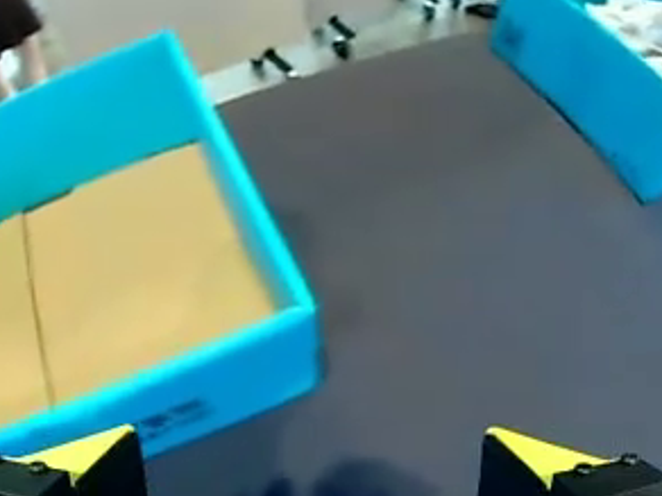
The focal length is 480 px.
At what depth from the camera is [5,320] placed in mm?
376

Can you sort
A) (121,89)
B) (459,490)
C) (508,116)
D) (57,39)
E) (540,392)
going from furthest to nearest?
(57,39) > (508,116) > (121,89) > (540,392) > (459,490)

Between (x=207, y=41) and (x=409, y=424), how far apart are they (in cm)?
148.1

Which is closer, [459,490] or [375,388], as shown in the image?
[459,490]

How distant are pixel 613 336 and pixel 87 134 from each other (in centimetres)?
52.9

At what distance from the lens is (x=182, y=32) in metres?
1.39

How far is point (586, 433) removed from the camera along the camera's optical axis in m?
0.34

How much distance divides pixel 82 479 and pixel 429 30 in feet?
6.96

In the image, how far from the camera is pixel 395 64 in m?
0.57

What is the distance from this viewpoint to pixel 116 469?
0.09 m

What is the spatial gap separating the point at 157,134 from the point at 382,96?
25.5 cm

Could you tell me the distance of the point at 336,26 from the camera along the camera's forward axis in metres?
1.72

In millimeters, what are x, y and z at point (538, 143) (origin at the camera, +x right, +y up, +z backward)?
(237, 119, -502)

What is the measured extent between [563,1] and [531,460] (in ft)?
1.71

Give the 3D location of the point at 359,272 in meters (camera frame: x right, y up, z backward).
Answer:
(0.025, -0.022, -0.415)

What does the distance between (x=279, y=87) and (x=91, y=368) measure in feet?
1.23

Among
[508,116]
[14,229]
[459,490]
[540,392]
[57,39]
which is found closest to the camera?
[459,490]

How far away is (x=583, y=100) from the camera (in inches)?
19.09

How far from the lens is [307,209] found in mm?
449

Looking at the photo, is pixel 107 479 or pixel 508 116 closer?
pixel 107 479

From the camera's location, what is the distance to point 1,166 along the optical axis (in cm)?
38.1

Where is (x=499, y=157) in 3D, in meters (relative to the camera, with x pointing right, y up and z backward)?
(0.182, 0.098, -0.489)

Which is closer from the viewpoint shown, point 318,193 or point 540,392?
point 540,392
